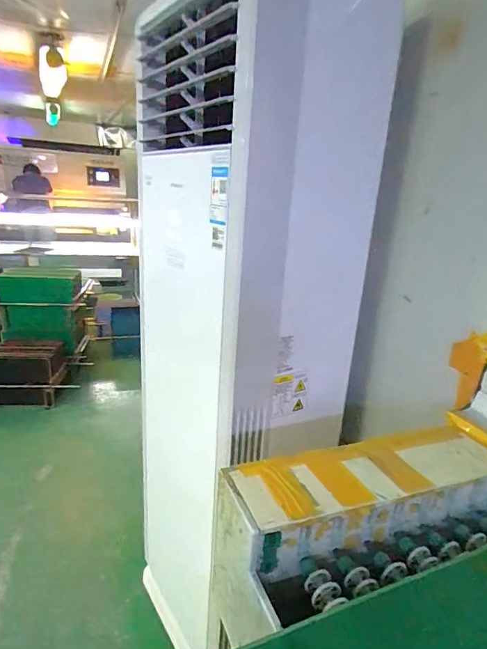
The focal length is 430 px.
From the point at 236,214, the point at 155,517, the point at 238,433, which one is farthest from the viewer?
the point at 155,517

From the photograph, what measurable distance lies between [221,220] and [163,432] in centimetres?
102.1

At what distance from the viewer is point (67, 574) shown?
5.531ft

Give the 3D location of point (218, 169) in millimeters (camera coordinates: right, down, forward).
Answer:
(-50, -312, 883)

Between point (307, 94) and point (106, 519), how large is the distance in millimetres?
1957

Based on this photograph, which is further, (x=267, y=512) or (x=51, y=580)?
(x=51, y=580)

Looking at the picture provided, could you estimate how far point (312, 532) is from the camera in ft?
1.972

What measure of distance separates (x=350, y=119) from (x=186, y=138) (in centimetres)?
38.2

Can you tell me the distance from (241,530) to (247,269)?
0.530 metres

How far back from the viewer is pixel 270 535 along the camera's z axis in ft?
1.894

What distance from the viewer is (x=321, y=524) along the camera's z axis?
602mm

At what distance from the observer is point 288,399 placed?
3.348 ft

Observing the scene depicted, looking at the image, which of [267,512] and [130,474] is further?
[130,474]

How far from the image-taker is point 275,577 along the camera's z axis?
1.985 feet

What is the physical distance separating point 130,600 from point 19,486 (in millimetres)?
1024

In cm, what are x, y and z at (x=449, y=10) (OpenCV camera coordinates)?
(40.6, -61.7, 87.2)

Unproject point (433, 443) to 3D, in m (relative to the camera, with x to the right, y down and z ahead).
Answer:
(0.351, 0.221, 0.786)

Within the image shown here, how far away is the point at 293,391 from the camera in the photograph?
1023 millimetres

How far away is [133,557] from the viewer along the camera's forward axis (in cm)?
176.8

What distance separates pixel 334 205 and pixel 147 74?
2.026 ft

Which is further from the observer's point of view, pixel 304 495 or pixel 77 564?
pixel 77 564

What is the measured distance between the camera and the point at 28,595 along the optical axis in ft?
5.194

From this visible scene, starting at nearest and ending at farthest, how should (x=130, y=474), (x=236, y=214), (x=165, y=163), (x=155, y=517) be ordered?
1. (x=236, y=214)
2. (x=165, y=163)
3. (x=155, y=517)
4. (x=130, y=474)
